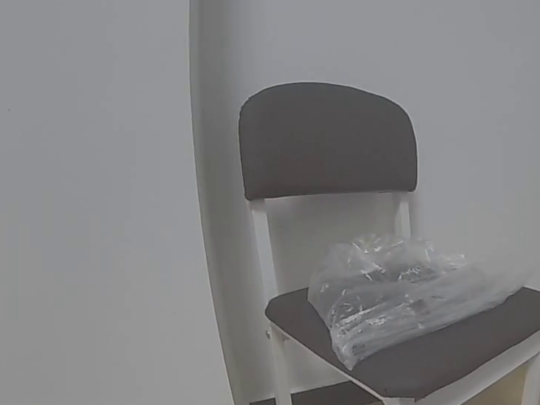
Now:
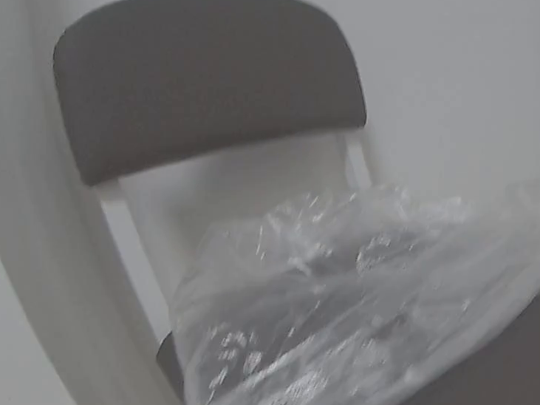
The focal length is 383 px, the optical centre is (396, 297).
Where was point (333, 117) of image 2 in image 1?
[395, 182]
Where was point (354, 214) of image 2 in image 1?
[400, 252]
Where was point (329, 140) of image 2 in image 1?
[388, 197]
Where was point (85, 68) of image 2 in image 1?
[259, 128]
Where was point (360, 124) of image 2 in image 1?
[410, 189]
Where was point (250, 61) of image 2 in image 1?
[353, 142]
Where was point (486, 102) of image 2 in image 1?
[502, 182]
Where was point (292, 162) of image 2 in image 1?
[358, 203]
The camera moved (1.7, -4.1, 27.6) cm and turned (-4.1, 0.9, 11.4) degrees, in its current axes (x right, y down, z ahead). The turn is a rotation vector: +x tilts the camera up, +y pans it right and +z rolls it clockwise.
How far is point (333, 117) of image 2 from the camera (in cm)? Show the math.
In image 1: (395, 182)
Lens distortion: too large to triangulate
Depth ≈ 47.9 cm
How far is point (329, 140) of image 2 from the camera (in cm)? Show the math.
In image 1: (388, 197)
Lens distortion: too large to triangulate
Depth ≈ 61.5 cm
